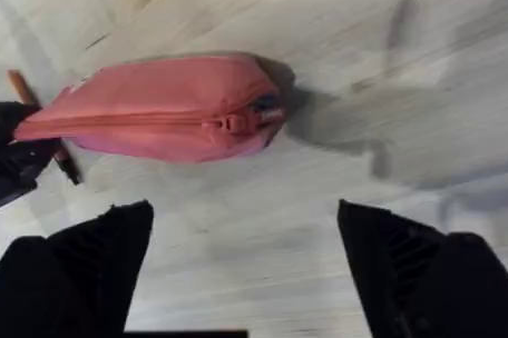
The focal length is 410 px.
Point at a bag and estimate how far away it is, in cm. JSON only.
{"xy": [184, 109], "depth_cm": 27.3}
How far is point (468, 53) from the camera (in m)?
0.262
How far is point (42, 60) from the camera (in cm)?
43.3
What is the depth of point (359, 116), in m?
0.306
